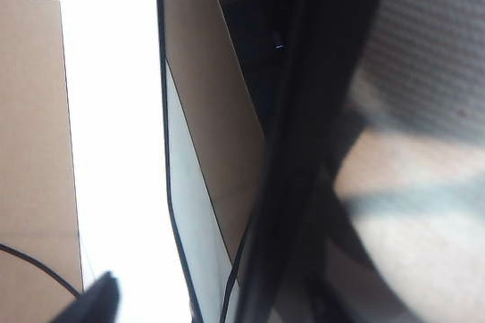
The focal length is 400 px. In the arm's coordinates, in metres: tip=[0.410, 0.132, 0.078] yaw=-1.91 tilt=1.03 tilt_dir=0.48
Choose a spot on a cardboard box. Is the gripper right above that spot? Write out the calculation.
Cardboard box: pixel (21, 152)
Spot straight below the gripper: (349, 256)
Offset right in the picture: about -0.286 m
Offset up in the picture: about 0.030 m
Picture right, in the arm's axes = (cos(yaw), sin(yaw)) = (cos(-1.91), sin(-1.91)) = (-0.333, -0.943)
Picture up, in the arm's axes = (-sin(yaw), cos(yaw)) = (0.943, -0.333)
Move = offset right * picture right + offset up * picture up = -0.286 * (-0.333, -0.943) + 0.030 * (0.943, -0.333) = (0.124, 0.260) m
New position = tip + move = (0.410, 0.132) + (0.124, 0.260) = (0.534, 0.392) m
Distance to move = sqrt(0.124^2 + 0.260^2) = 0.288 m
Lined up (within 0.02 m)? 0.288 >= 0.02, so no
